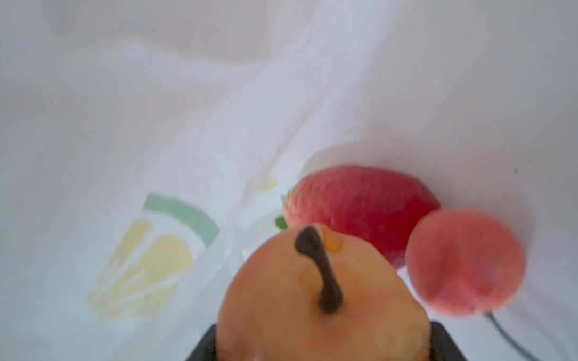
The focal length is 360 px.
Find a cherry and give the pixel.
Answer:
(464,261)

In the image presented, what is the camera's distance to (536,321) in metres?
0.131

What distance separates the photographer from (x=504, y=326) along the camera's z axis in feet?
0.465

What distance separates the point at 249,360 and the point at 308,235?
2.8 centimetres

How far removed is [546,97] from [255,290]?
0.119m

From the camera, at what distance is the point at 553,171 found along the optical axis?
0.121 meters

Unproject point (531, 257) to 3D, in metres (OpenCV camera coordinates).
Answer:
(0.092, 0.027, 0.131)

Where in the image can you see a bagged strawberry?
[362,210]

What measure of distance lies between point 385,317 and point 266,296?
28 mm

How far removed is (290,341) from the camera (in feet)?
0.266

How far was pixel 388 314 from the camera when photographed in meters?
0.083

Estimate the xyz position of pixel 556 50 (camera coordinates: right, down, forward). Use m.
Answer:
(0.097, -0.044, 0.116)

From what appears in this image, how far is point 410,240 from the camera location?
141mm

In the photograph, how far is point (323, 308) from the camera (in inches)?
3.30

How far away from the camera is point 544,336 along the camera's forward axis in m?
0.130
